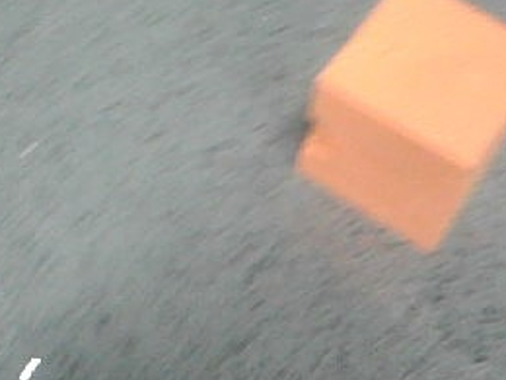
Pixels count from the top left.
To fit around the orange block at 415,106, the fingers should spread 6.1 cm.
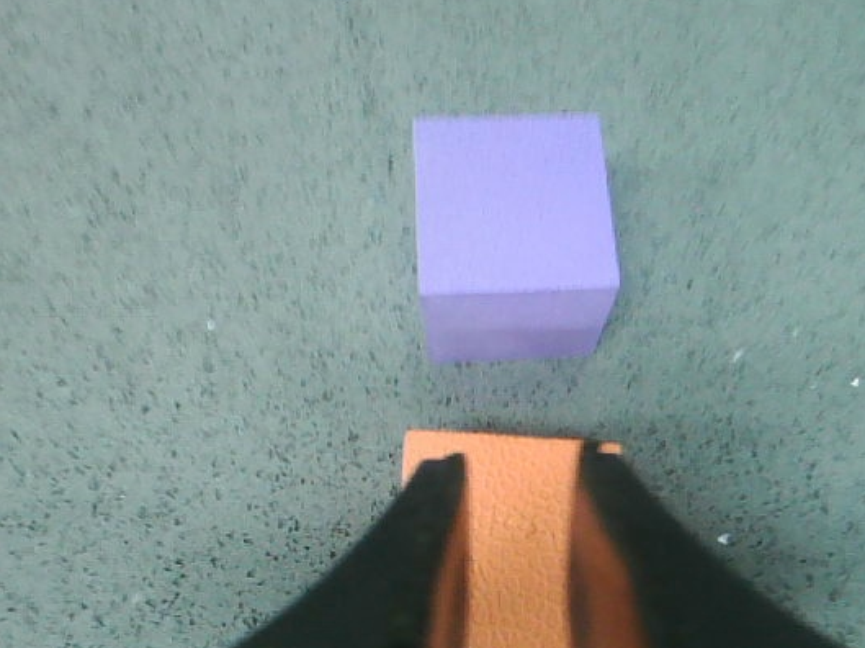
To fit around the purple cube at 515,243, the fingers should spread 5.9 cm.
